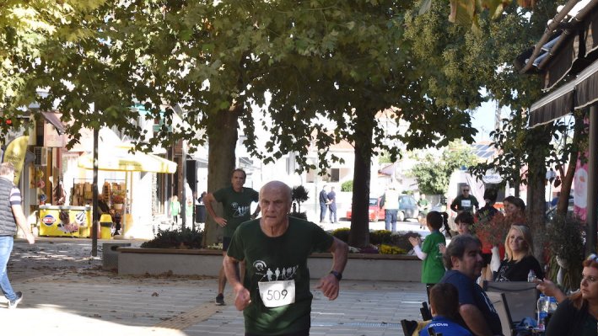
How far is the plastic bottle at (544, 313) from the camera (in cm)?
814.1
